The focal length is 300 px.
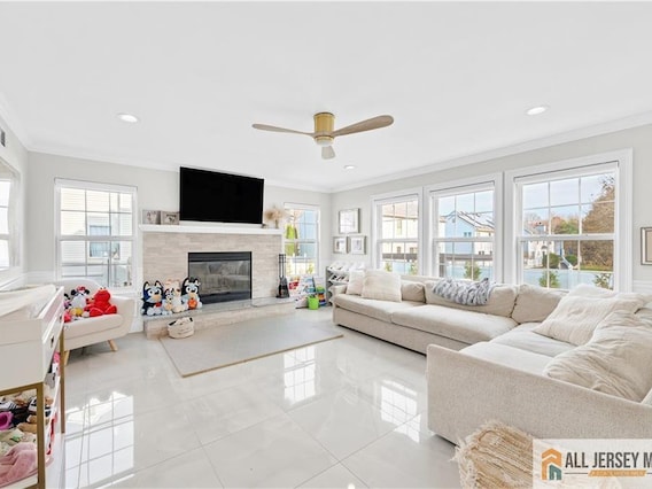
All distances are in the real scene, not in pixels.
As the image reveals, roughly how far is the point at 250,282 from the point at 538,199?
427 cm

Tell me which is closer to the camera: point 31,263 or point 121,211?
point 31,263

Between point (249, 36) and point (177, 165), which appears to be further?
point (177, 165)

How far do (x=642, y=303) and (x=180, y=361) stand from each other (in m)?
3.95

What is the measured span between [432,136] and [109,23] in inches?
113

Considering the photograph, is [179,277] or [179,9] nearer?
[179,9]

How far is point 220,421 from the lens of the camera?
1.99 meters

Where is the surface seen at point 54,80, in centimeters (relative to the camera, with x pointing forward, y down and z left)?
(203, -117, 195)

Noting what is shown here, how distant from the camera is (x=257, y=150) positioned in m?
3.67

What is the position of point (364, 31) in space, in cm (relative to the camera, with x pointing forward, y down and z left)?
(162, -116, -20)

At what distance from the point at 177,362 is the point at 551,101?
4105 millimetres

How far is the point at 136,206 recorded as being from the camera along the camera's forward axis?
3998mm

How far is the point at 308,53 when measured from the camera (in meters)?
1.78

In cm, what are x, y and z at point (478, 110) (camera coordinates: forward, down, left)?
(266, -117, -132)

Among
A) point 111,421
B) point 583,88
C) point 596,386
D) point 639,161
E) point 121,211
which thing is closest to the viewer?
point 596,386

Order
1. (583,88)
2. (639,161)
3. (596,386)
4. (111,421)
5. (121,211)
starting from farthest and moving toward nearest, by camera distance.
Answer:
(121,211)
(639,161)
(583,88)
(111,421)
(596,386)

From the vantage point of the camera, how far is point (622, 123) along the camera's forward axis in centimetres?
293

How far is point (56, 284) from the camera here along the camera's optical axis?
3.29m

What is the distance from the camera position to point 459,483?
5.10 feet

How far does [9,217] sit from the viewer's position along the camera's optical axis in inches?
104

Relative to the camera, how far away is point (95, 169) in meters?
3.72

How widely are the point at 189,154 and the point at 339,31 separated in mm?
2854

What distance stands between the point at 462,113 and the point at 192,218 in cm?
372
